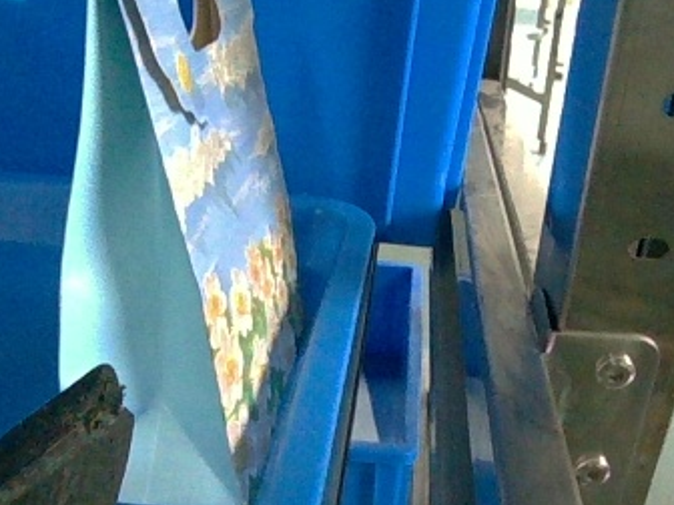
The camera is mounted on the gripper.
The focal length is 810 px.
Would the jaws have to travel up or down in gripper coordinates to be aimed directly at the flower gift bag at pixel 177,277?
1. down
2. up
1
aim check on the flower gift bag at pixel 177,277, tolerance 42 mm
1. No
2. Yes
1
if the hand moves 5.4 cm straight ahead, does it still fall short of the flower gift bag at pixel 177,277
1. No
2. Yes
2
